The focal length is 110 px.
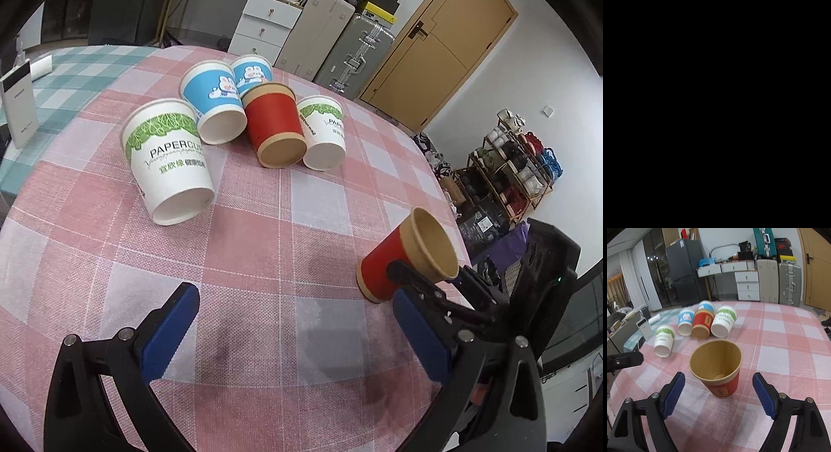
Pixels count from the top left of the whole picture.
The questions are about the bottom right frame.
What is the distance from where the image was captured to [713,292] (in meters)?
2.129

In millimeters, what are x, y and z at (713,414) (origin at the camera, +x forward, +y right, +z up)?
(148, -9, -126)

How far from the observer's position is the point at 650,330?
0.578 meters

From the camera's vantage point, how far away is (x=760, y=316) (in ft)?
1.245

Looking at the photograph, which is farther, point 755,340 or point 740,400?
point 755,340

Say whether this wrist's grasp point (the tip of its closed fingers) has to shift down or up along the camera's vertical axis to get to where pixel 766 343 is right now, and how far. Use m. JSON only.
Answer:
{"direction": "up", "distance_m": 0.037}

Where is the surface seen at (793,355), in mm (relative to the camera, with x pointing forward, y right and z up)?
(210, 181, -34)

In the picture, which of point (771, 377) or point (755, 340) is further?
point (755, 340)

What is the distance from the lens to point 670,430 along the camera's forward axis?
0.406ft

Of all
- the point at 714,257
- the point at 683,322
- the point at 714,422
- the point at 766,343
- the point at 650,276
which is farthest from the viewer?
the point at 650,276

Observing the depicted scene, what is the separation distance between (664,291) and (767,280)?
222.1 centimetres

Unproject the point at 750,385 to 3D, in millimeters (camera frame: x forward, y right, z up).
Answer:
(180, 60, -85)

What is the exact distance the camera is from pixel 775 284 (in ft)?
4.019

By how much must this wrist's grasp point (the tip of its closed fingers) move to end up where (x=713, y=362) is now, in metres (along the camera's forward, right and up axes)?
(0.053, -0.010, 0.006)

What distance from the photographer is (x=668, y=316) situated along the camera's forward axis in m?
0.868

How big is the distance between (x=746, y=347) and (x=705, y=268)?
5.555 feet

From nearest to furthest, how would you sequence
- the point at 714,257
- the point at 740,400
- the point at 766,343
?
the point at 740,400, the point at 766,343, the point at 714,257

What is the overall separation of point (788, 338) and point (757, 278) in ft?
4.633

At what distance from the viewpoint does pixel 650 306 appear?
8.559 feet

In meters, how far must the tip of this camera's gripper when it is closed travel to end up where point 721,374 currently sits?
0.080

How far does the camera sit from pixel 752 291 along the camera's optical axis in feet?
4.839

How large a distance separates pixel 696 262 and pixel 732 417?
2.161 m

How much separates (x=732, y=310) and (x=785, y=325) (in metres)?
0.192

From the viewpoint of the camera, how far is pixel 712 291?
210.7 centimetres

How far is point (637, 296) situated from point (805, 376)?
3.652 m

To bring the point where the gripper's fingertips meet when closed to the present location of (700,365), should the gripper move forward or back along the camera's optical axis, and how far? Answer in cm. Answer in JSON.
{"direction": "forward", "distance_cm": 3.3}
